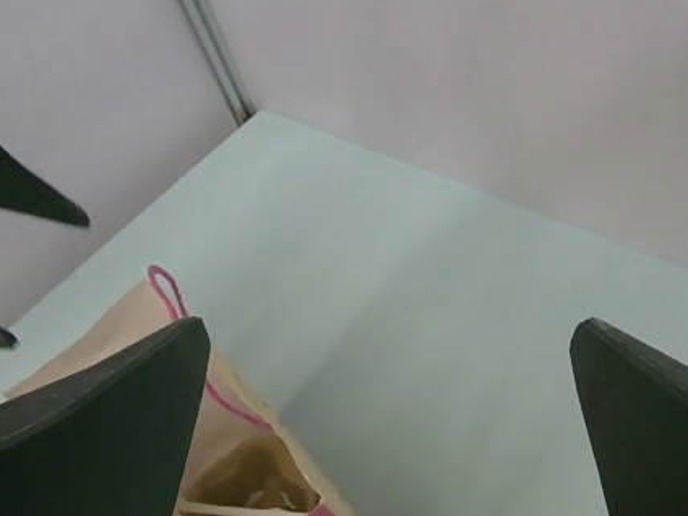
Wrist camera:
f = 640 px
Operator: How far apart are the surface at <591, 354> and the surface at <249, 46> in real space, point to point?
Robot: Around 84.5 centimeters.
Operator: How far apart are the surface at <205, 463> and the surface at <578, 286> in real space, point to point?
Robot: Around 40.5 centimeters.
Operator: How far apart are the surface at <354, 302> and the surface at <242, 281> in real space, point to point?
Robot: Around 15.0 centimeters.
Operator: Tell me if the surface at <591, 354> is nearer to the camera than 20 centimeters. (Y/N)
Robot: Y.
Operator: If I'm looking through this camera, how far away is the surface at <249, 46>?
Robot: Around 89.6 centimeters.
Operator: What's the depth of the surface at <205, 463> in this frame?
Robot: Around 57.2 centimeters.
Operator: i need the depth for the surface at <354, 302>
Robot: Around 71.6 centimeters.
